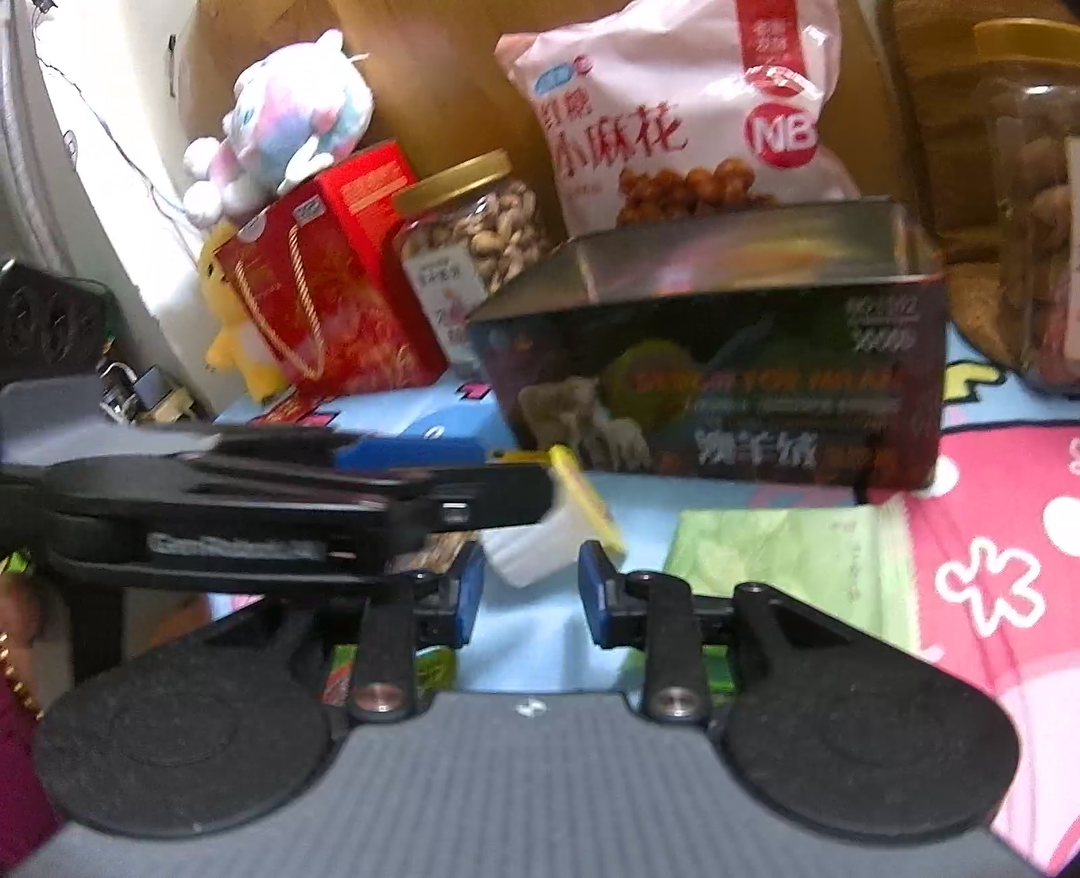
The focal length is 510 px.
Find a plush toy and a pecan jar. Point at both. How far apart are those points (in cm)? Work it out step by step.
Plush toy: at (237, 346), depth ≈ 52.5 cm
Pecan jar: at (470, 233), depth ≈ 31.0 cm
Difference across the image ≈ 31.1 cm
Depth difference = 52.5 − 31.0 = 21.5 cm
Total distance = √(difference across the image² + depth difference²) = √(31.1² + 21.5²) = 37.8 cm
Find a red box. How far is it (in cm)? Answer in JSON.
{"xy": [316, 275], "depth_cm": 37.6}
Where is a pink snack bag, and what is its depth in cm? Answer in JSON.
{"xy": [669, 108], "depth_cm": 24.0}
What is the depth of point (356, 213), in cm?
34.0
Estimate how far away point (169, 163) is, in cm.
57.9
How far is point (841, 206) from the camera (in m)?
0.200
